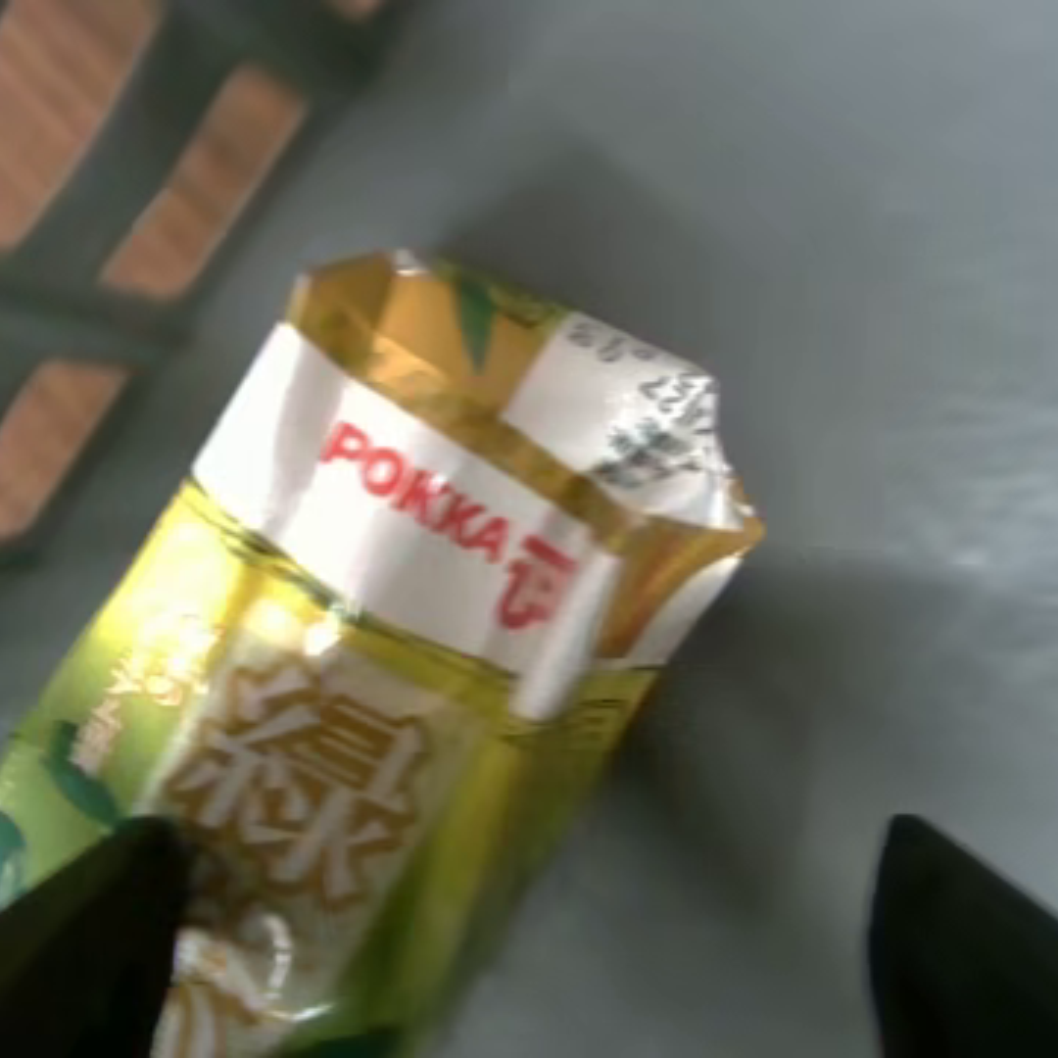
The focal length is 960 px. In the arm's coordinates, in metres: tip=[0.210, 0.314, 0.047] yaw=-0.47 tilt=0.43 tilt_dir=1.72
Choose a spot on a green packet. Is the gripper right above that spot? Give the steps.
Green packet: pixel (433, 386)
Where the gripper would land: (502, 871)
Gap right in the image ≈ -0.005 m
Gap up in the image ≈ 0.048 m
Image right, in the arm's axes = (cos(yaw), sin(yaw)) = (cos(-0.47), sin(-0.47)) = (0.892, -0.453)
Image up, in the arm's axes = (-sin(yaw), cos(yaw)) = (0.453, 0.892)
Move = gap right * image right + gap up * image up = -0.005 * (0.892, -0.453) + 0.048 * (0.453, 0.892) = (0.017, 0.045) m
Target = tip + move = (0.210, 0.314) + (0.017, 0.045) = (0.227, 0.359) m
Distance to move = sqrt(0.017^2 + 0.045^2) = 0.048 m
Lined up (within 0.02 m)? 0.048 >= 0.02, so no
